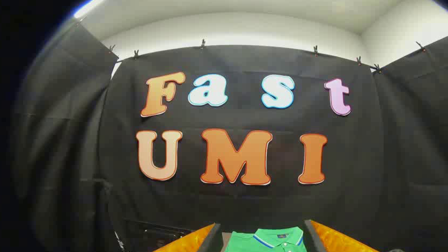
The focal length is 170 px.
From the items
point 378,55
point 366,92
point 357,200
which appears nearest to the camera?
point 357,200

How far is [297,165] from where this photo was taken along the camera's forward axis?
32.91 inches

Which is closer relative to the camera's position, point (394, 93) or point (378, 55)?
point (394, 93)

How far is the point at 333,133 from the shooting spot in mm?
866

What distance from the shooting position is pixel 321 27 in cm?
134.4

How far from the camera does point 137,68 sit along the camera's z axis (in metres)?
1.090

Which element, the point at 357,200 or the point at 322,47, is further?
the point at 322,47

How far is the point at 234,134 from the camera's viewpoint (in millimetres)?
901

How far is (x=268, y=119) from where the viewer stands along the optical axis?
0.911 meters

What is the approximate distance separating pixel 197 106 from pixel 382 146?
1.253 meters

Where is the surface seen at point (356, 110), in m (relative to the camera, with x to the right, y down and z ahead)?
(0.859, -0.157, 0.896)

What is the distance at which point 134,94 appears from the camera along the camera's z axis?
1034 millimetres

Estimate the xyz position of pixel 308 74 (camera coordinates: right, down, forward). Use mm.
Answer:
(523, -408, 988)

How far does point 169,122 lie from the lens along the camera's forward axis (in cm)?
95.4

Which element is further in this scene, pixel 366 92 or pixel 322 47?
pixel 322 47

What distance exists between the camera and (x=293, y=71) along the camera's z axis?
100.0cm

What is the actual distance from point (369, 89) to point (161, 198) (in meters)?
1.670

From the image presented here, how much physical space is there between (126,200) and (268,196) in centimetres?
89.8

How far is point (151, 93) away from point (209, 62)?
1.387ft

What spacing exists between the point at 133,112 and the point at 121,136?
0.183 meters

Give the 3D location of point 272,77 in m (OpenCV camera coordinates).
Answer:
(0.274, -0.343, 0.983)

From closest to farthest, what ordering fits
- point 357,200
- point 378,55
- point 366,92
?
point 357,200 → point 366,92 → point 378,55

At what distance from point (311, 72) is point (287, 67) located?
168 mm
